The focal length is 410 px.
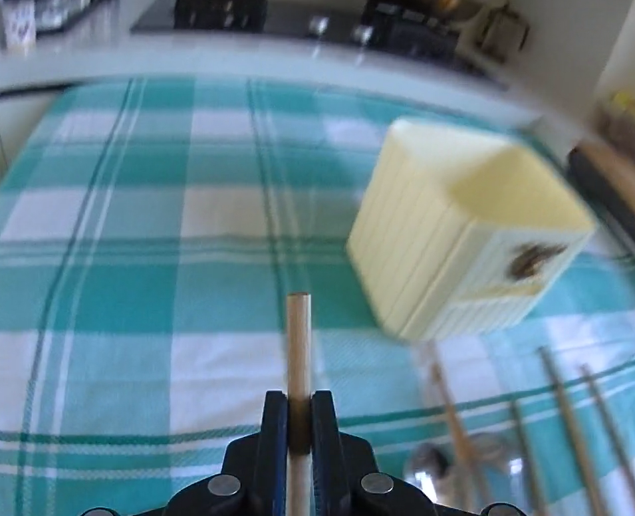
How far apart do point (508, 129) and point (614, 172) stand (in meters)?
0.226

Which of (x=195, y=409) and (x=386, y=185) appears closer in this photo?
(x=195, y=409)

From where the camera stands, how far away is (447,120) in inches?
25.93

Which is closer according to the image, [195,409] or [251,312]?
[195,409]

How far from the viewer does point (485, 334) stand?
33.6 centimetres

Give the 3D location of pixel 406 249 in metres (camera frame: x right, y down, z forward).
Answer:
(0.061, -0.007, 0.279)

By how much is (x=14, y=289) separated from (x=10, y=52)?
50.0 cm

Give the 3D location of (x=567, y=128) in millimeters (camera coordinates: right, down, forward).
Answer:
(518, -280, 711)

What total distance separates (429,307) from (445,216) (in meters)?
0.071

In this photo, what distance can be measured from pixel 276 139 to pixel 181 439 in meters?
0.369

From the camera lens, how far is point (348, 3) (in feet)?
3.351

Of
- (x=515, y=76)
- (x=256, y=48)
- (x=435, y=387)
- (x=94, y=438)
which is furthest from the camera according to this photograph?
(x=515, y=76)

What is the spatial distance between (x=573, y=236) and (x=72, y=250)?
1.287ft

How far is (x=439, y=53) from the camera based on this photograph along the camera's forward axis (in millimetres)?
818

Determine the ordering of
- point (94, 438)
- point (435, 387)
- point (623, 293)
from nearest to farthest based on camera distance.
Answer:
point (94, 438), point (435, 387), point (623, 293)

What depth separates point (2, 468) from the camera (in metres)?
0.168

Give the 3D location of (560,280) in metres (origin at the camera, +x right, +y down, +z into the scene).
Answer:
(0.288, 0.019, 0.425)

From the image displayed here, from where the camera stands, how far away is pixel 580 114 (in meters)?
0.837

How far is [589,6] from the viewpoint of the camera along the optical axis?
73.0 centimetres

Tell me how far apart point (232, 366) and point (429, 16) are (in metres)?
0.815

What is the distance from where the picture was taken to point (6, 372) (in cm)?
21.1

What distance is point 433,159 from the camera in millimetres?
331

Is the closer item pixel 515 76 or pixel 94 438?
pixel 94 438
